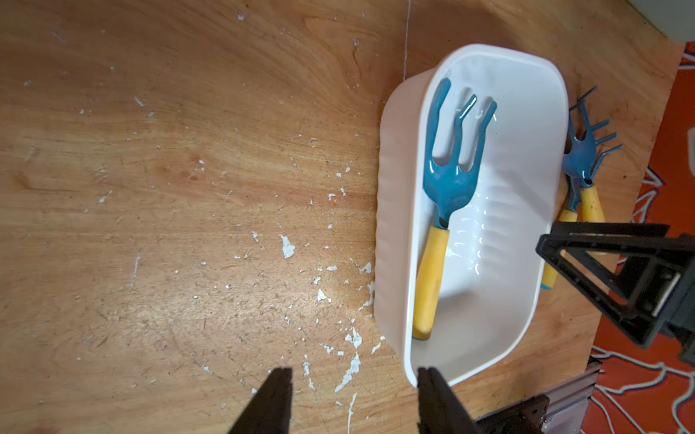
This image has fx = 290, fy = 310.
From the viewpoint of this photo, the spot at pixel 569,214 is 0.390 metres away.
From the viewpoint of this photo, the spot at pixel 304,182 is 0.218 metres away.
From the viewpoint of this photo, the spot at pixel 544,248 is 0.254 metres away.
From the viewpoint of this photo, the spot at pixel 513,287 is 0.301 metres away.
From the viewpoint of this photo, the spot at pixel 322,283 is 0.244 metres away.
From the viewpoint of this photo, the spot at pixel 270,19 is 0.185 metres away.
